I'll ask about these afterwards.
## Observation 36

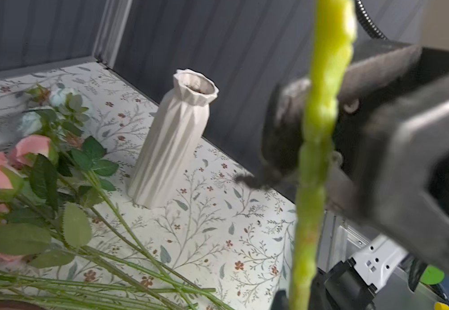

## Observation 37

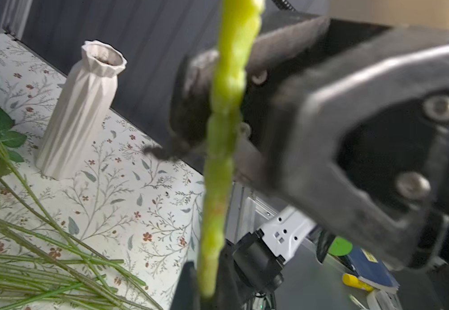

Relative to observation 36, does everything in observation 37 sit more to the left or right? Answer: left
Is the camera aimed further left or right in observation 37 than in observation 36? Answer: right
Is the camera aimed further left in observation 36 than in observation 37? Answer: yes
